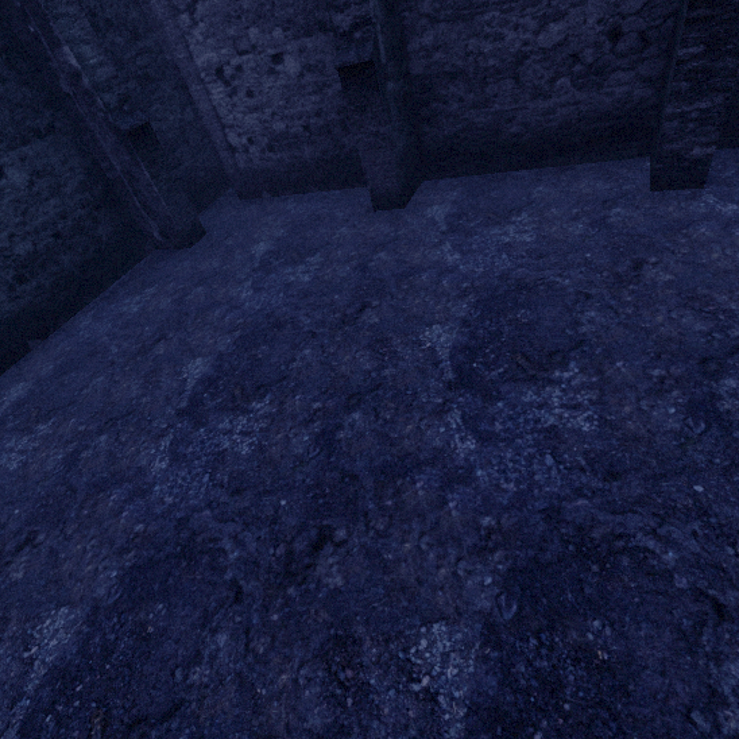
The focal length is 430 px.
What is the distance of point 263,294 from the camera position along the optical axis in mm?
6958

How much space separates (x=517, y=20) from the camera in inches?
256

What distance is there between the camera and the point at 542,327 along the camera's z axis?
4818 mm

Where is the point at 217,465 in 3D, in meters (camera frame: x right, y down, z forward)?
(-1.62, 1.03, 4.50)

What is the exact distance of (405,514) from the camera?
357 cm

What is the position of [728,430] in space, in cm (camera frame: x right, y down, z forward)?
(282, 49, 344)

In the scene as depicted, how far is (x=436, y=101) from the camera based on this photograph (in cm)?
760

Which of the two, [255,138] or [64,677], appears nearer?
[64,677]

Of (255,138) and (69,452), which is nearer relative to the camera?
(69,452)

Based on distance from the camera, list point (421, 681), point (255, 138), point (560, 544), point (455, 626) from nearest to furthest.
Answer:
1. point (421, 681)
2. point (455, 626)
3. point (560, 544)
4. point (255, 138)

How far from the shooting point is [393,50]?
6965 mm

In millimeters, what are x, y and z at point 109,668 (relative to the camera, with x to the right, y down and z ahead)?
(-2043, 2352, 3214)

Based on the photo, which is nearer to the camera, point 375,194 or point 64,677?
point 64,677

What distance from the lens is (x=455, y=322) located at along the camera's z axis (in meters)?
5.25

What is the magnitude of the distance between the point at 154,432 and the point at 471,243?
198 inches

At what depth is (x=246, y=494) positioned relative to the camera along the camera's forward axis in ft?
13.6

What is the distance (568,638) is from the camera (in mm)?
2678

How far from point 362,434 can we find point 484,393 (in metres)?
1.30

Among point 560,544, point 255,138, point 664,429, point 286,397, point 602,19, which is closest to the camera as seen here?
point 560,544

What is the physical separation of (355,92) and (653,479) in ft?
21.7

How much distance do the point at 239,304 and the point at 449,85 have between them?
4949mm

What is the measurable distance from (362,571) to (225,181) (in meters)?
11.0

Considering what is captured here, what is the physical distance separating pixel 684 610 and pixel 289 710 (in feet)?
8.58
